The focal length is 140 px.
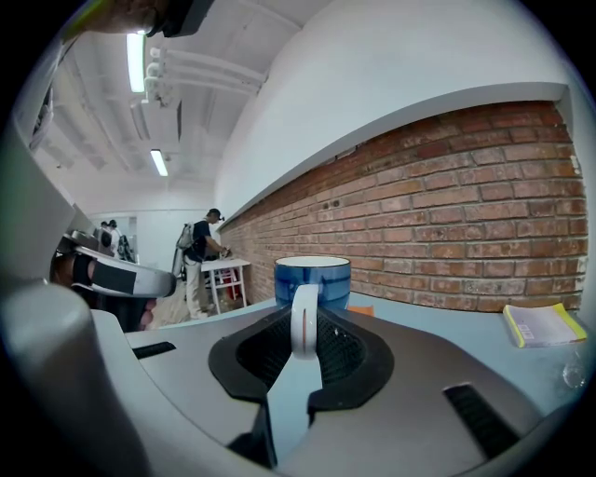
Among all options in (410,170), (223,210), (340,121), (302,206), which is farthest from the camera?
(223,210)

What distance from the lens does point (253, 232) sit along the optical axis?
1.585m

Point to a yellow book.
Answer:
[545,325]

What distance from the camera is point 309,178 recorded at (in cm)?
81.0

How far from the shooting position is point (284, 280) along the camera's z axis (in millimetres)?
119

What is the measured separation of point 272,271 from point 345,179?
3.267 feet

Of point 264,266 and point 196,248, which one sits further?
point 196,248

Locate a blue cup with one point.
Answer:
[312, 280]

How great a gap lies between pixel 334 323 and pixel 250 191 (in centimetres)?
134.2

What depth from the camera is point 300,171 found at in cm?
75.9

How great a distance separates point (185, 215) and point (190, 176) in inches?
48.45

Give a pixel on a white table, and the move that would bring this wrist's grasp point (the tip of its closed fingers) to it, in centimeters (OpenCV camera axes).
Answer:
(224,265), offset (-97.1, 30.9, 151.7)

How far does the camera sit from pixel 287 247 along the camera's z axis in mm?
1044

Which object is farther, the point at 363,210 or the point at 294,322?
the point at 363,210

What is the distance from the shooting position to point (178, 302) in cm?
199.7

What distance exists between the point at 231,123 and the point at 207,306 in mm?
3073

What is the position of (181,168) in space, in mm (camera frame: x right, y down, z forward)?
(-3280, -1876, 2868)

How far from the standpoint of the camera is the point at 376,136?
47.4 centimetres

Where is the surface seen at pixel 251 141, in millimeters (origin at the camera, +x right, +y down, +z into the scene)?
(-515, -985, 1225)

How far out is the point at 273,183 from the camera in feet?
2.950
